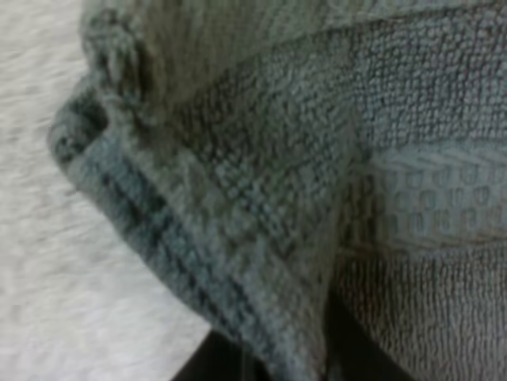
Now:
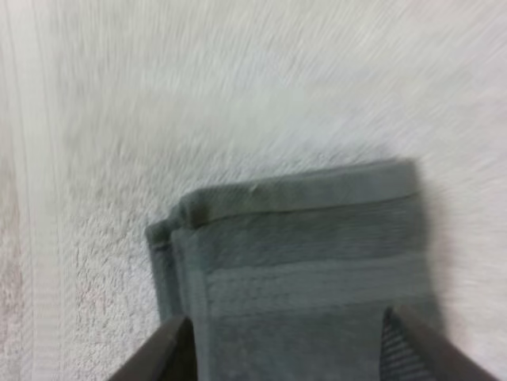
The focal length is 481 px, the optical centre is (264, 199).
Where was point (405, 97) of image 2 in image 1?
out of view
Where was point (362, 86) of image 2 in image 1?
out of view
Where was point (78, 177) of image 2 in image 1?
out of view
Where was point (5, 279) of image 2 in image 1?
out of view
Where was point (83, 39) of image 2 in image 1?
out of view
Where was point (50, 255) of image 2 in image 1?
out of view
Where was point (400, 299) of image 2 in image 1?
out of view
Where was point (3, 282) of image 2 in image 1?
out of view
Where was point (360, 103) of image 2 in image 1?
out of view
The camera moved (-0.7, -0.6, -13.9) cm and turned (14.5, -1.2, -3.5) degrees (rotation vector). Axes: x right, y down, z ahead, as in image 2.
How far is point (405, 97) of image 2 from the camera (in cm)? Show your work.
Same point in image 1: out of view, so can't triangulate
Estimated depth ~ 21.4 cm
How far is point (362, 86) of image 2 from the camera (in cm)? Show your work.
Same point in image 1: out of view, so can't triangulate
Estimated depth ~ 21.4 cm
